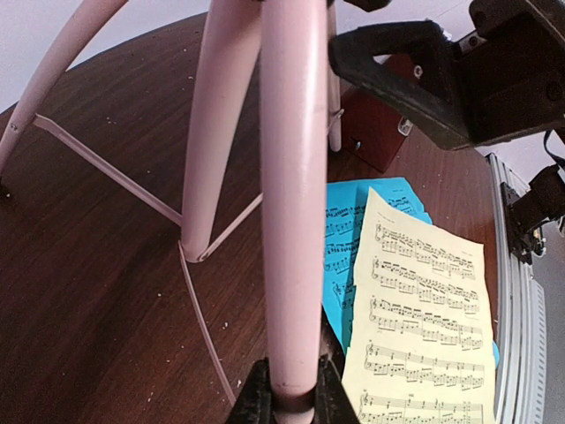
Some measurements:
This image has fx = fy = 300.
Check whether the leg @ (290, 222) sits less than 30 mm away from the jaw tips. No
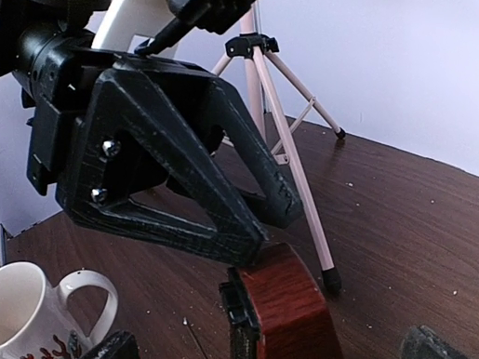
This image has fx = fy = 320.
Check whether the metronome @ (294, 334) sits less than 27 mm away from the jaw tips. Yes
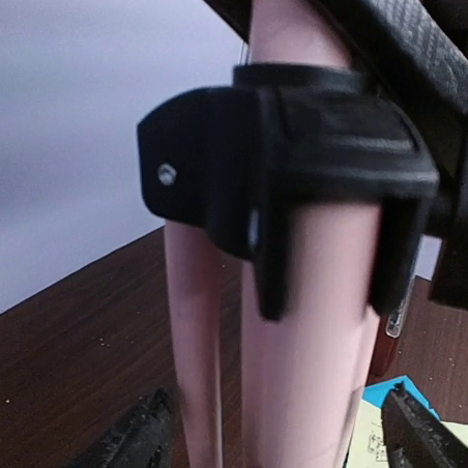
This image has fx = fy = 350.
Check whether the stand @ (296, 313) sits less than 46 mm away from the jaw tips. No
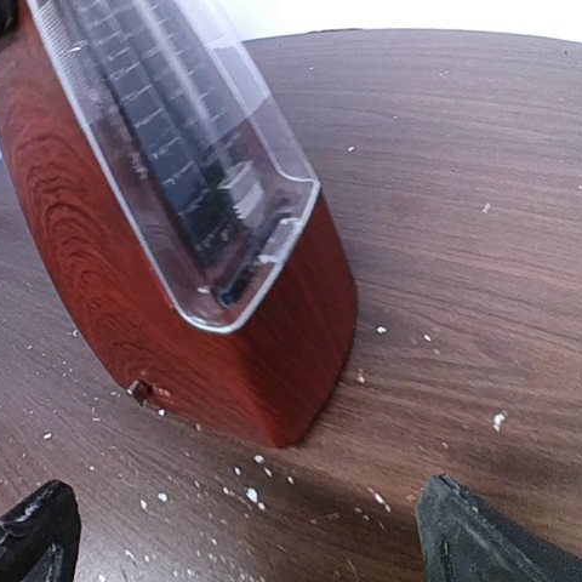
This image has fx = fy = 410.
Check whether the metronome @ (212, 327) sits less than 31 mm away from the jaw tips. No
